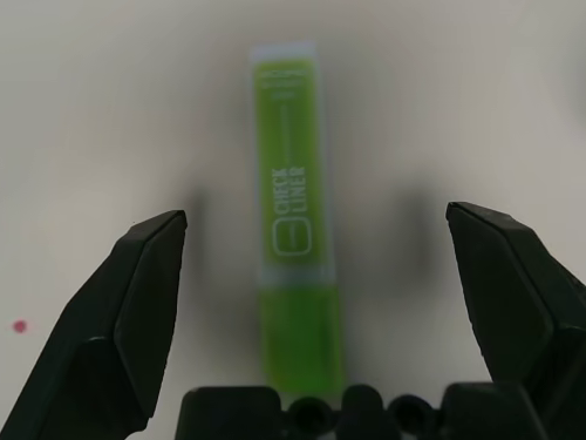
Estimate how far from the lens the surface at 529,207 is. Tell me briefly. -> Estimated at 145 mm.
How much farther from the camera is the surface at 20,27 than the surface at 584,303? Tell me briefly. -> By about 82 mm.
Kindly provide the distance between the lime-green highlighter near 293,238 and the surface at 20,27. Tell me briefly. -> Roughly 124 mm in a straight line.
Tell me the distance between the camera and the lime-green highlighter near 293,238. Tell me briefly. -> That's 143 mm.
